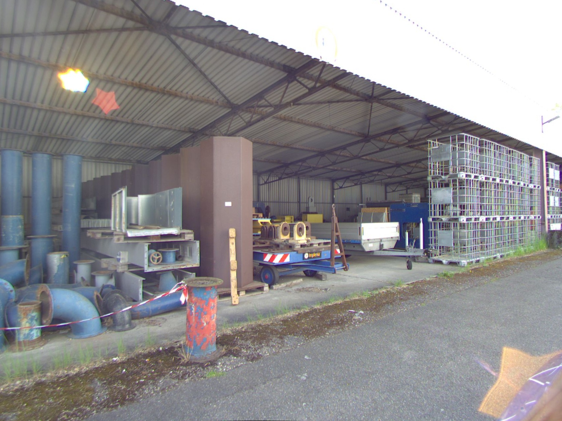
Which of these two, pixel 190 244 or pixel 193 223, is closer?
pixel 190 244

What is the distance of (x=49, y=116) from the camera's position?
11.3m

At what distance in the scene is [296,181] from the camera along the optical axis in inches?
1001

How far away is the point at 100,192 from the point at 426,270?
9.96 meters

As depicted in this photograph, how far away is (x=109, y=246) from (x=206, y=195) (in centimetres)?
219

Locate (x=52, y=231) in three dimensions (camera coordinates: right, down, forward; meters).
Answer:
(-4.28, 0.38, 6.27)

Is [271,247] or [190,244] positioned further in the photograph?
[271,247]

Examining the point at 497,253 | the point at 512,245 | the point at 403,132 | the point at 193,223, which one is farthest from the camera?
the point at 403,132

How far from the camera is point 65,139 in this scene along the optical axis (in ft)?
44.8

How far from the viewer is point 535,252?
12.7 metres

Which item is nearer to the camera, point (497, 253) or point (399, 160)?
point (497, 253)

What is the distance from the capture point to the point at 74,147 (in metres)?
14.7

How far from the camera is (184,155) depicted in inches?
265

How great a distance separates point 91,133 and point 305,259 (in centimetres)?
1085

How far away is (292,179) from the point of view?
25.1 metres

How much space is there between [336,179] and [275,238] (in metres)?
20.9

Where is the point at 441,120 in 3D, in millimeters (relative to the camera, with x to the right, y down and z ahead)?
(6824, -3702, 15327)

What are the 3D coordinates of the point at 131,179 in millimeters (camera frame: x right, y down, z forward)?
(-3915, -773, 8920)

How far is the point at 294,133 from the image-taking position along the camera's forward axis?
1577 centimetres

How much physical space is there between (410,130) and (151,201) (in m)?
14.0

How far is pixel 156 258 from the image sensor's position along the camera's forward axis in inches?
208

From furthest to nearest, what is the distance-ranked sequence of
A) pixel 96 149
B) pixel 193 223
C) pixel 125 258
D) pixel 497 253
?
pixel 96 149
pixel 497 253
pixel 193 223
pixel 125 258

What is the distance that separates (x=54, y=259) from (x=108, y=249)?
3.63 ft
